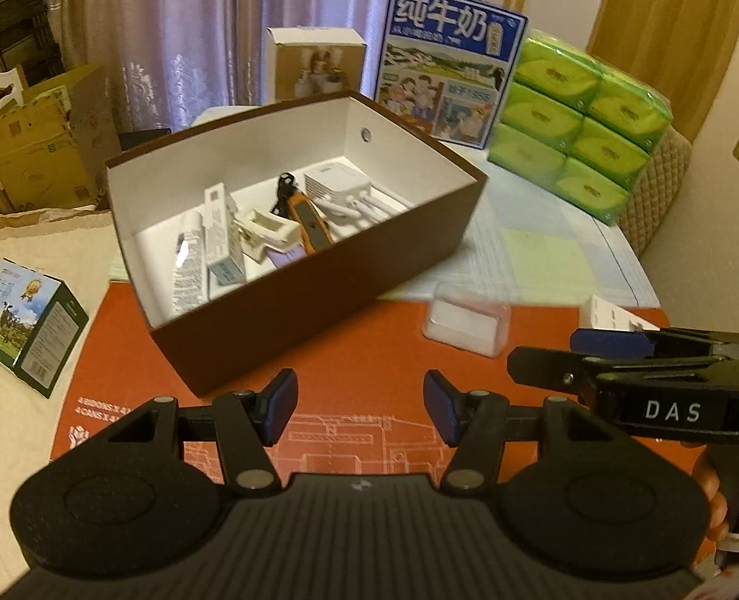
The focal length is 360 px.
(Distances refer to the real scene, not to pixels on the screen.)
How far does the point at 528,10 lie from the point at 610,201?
0.63 metres

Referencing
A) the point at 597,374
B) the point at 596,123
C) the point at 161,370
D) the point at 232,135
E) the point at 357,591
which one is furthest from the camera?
the point at 596,123

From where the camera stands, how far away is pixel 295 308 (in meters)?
0.28

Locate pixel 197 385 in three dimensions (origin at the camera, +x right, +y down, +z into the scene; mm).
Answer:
(-142, 73, 268)

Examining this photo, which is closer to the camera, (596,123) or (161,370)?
(161,370)

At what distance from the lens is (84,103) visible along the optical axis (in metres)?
0.66

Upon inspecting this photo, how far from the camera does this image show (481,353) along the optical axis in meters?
0.35

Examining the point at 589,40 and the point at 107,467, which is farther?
the point at 589,40

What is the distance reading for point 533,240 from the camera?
0.48 meters

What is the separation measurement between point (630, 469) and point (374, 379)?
10.99 inches

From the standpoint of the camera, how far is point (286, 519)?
0.165ft

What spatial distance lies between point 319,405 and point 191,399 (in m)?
0.12

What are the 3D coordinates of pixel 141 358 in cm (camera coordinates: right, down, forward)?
(-22.1, 5.9, 29.5)

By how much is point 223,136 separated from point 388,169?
22.0 centimetres

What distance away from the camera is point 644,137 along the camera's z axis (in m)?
0.39

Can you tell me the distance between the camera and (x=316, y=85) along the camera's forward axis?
1.460ft

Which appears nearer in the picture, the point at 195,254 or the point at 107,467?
the point at 107,467

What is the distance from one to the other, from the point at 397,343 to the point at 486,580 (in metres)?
0.31

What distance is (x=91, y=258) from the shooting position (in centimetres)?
67.0

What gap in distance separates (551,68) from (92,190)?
119.3cm

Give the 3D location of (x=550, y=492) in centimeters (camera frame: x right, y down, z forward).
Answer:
(3.3, 3.6, 5.3)

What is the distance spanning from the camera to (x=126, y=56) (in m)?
1.01

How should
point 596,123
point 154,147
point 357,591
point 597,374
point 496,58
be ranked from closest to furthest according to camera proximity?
1. point 357,591
2. point 597,374
3. point 154,147
4. point 596,123
5. point 496,58
